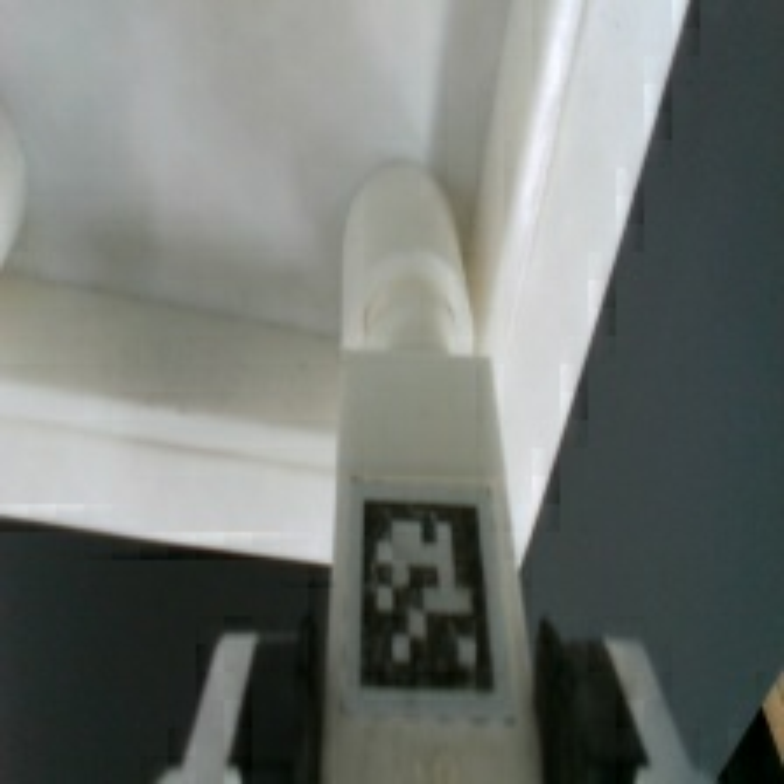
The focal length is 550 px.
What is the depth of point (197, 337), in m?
0.16
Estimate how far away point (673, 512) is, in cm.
20.9
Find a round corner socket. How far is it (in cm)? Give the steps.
Location: (404, 278)
Edge pixels: (344, 259), (460, 259)
Apparent size = 460 - 344 = 116 px
Physical size: about 3.0 cm
Distance = focal length * physical size / apparent size = 550 * 3.0 / 116 = 14.2 cm
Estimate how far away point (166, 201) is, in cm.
14.9
